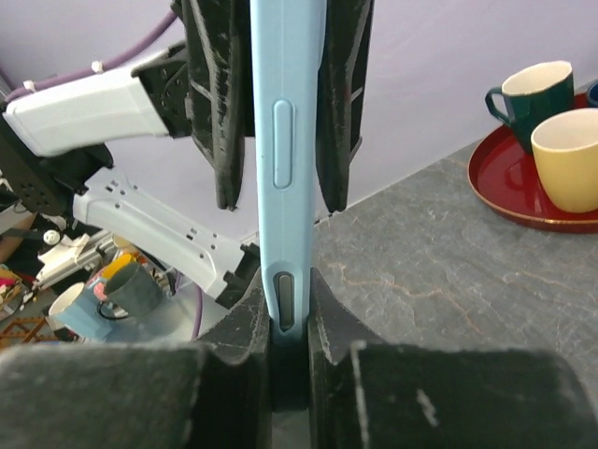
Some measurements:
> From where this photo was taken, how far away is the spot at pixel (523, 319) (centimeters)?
about 38.6 cm
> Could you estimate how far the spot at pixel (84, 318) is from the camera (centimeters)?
about 73.9 cm
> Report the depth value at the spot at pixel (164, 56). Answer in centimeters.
about 26.9 cm
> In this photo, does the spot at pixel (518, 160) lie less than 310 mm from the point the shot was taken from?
no
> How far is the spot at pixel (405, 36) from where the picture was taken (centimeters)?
about 63.0 cm
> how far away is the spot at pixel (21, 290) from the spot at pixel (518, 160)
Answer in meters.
about 4.902 m
